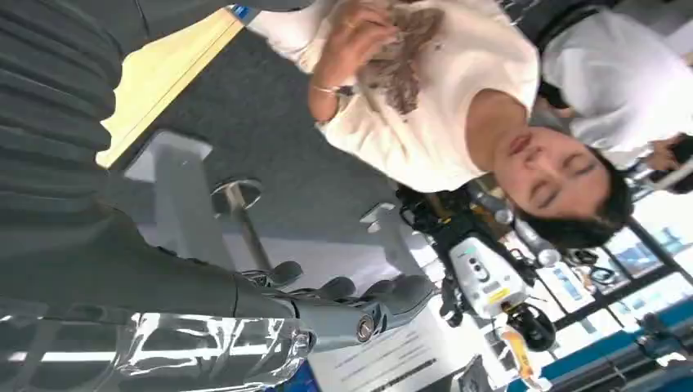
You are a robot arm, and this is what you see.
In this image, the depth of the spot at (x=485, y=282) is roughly 5.3 feet.
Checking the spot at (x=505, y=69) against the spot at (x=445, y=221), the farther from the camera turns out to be the spot at (x=445, y=221).
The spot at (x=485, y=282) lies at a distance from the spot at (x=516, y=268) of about 0.5 feet.
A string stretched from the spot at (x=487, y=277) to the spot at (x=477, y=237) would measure 0.6 feet.
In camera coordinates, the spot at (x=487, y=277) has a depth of 5.3 feet.
